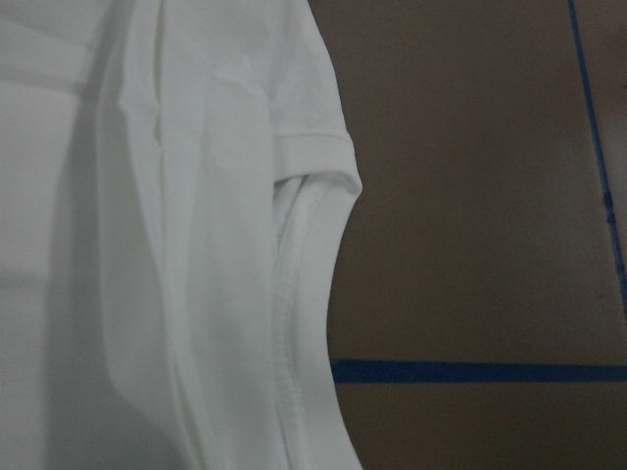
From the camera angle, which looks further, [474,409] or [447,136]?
[447,136]

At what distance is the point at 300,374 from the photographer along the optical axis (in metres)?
0.17

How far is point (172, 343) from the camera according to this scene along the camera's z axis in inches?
5.85

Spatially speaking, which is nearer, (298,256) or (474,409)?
(298,256)

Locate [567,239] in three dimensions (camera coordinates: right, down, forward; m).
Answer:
(0.178, 0.004, 0.319)

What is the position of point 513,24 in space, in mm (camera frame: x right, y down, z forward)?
(157, -164, 356)

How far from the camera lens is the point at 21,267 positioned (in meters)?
0.14

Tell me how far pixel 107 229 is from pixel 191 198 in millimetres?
31

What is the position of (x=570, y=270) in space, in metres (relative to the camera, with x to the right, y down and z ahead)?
(0.176, 0.026, 0.311)

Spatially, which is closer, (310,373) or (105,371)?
(105,371)

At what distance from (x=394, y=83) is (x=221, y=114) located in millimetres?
119

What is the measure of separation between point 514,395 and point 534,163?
0.16m

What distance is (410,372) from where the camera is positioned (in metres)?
0.21

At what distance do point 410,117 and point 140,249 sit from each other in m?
0.17

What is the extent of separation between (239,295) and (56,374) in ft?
0.20

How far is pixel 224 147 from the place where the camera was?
0.590ft

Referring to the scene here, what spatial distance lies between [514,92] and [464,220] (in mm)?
130

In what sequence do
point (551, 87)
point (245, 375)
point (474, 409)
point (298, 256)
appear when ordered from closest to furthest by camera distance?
point (245, 375), point (298, 256), point (474, 409), point (551, 87)

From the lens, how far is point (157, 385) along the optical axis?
14.4 cm

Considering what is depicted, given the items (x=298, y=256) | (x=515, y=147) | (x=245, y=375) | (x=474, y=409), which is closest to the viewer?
(x=245, y=375)

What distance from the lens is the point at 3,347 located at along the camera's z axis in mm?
129

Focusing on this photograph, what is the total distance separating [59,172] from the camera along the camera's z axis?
0.483ft

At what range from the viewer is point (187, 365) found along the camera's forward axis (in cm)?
15.1
